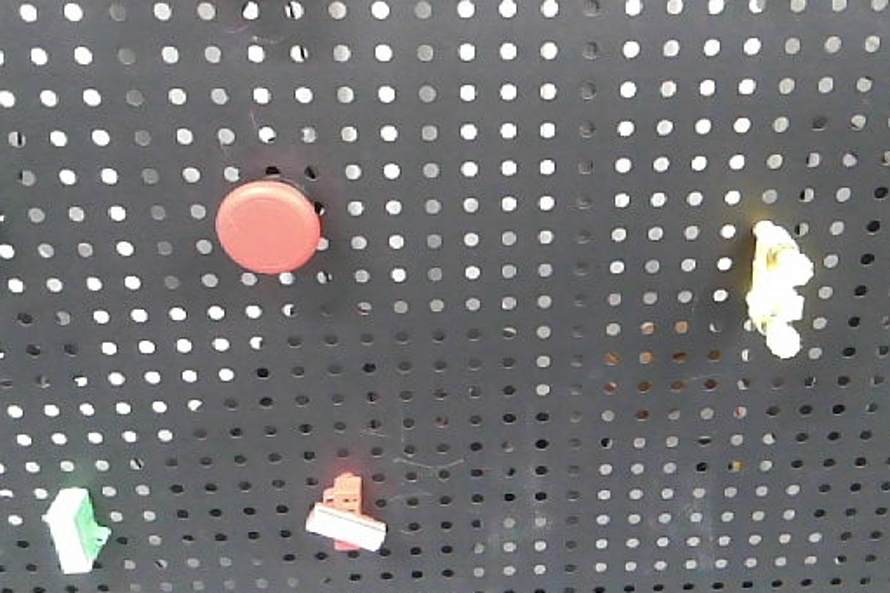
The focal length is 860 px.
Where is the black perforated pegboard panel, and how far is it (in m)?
(539, 126), 0.342 m
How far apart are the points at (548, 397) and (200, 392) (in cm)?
15.9
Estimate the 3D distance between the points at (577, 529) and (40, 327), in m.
0.269
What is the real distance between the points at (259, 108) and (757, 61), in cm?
19.5
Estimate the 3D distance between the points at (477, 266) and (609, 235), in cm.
5.8
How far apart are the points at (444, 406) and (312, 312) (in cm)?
7.7
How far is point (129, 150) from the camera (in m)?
0.338
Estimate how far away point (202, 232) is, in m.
0.352
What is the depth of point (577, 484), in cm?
42.5
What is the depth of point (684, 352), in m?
0.393
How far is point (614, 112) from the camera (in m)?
0.341
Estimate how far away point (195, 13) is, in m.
0.317
